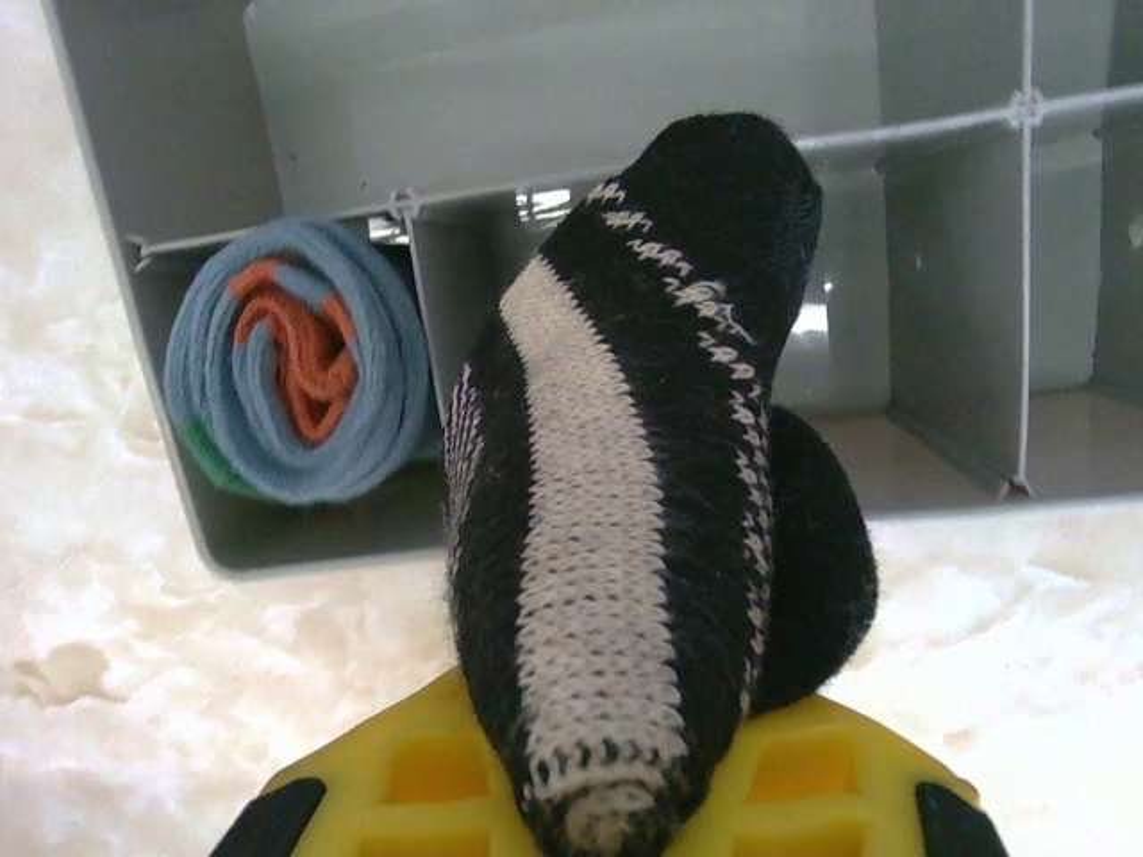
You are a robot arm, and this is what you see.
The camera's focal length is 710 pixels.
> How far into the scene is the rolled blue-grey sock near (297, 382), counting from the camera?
About 13.7 centimetres
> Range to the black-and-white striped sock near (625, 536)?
About 7.0 centimetres
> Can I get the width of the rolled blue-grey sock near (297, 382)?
About 5.7 centimetres
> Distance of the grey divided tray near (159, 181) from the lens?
About 16.6 centimetres
